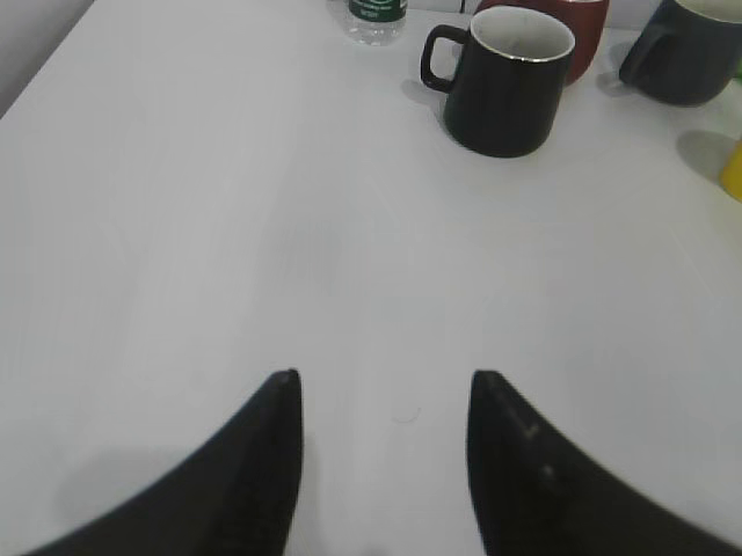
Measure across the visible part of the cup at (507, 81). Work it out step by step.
Physical size ~ 11.6 cm
Edges: (422, 58), (561, 96)
Size in the image = sqrt((561 - 422)**2 + (96 - 58)**2) = 144 px
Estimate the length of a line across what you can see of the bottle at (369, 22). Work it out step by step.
Physical size ~ 5.6 cm
Edges: (348, 22), (404, 22)
Size in the image = 404 - 348 = 56 px
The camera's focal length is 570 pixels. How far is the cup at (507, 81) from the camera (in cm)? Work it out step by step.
Distance = focal length * physical size / size in the image = 570 * 11.6 / 144 = 45.9 cm
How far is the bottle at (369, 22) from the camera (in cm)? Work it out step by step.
Distance = focal length * physical size / size in the image = 570 * 5.6 / 56 = 57.0 cm
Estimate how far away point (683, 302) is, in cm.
37.4
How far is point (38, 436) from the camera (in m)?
0.285
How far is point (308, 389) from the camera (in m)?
0.311
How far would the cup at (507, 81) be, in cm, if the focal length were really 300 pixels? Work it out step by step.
Distance = focal length * physical size / size in the image = 300 * 11.6 / 144 = 24.2 cm
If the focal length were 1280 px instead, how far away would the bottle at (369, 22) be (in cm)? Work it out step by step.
Distance = focal length * physical size / size in the image = 1280 * 5.6 / 56 = 128.0 cm
